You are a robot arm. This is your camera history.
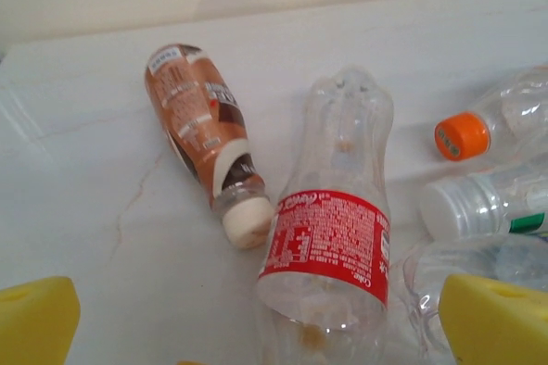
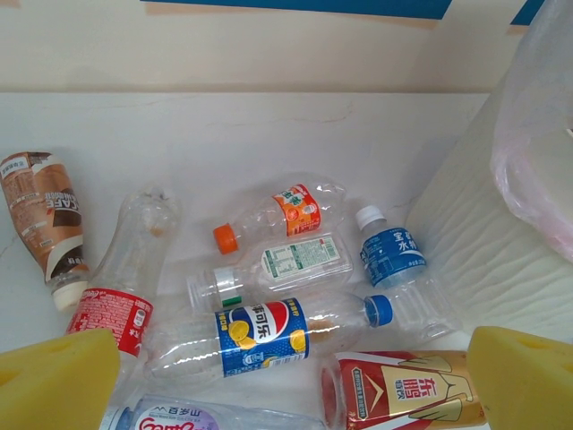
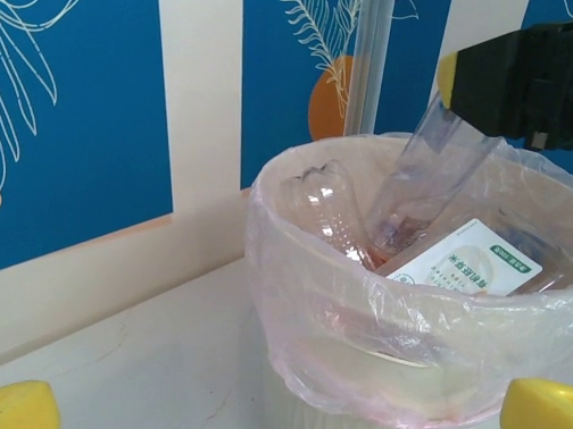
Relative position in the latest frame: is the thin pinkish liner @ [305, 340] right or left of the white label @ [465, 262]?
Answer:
Left
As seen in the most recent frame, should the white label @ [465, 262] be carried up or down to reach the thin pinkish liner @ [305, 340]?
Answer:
Down
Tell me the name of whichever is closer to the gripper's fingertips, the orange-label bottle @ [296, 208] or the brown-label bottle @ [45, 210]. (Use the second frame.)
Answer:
The orange-label bottle
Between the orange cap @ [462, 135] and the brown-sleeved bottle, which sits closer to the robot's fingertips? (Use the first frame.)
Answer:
The brown-sleeved bottle
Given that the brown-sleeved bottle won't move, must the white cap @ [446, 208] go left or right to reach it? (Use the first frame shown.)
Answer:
Left
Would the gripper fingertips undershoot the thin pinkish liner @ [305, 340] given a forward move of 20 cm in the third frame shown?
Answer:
No
